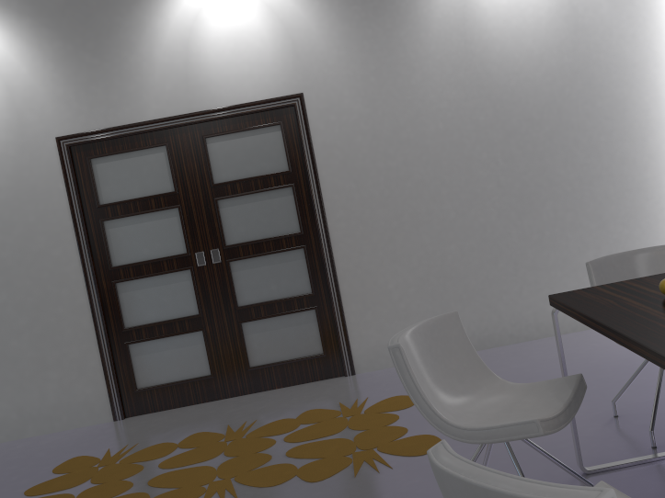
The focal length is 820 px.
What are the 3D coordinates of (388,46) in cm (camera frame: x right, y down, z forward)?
(40, -144, 573)

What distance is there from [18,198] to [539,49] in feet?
12.6

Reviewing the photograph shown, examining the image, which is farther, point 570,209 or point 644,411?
point 570,209

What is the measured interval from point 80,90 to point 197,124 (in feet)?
2.75

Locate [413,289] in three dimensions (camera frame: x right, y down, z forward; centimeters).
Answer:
(58, 29, 589)

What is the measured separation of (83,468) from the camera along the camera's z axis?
4957 mm

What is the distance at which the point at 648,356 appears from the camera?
2.39 metres

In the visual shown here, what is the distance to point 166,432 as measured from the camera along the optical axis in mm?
5394

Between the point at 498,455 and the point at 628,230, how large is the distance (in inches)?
105

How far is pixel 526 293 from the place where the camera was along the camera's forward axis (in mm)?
5899

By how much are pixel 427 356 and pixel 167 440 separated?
2559 mm

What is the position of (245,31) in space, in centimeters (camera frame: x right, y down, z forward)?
(-61, -153, 571)

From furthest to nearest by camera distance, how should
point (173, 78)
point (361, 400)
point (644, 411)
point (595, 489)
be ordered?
point (173, 78), point (361, 400), point (644, 411), point (595, 489)

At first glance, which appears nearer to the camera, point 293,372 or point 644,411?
point 644,411

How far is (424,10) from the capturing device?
225 inches

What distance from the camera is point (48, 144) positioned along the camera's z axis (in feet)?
18.9

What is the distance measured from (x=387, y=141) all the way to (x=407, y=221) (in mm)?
590

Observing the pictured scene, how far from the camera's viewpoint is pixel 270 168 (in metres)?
5.83

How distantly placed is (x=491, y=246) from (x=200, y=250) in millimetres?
2089

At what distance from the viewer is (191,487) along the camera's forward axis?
4.26m

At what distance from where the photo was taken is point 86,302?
586 cm

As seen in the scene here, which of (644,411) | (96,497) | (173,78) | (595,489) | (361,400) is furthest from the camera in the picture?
(173,78)

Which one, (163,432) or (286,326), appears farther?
(286,326)
